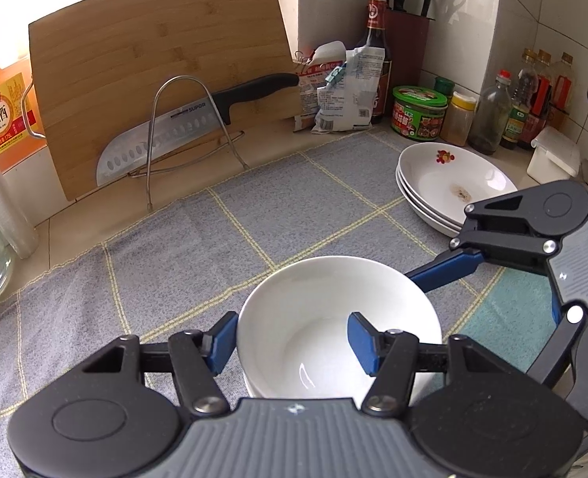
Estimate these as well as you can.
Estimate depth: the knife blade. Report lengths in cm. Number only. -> 31.2
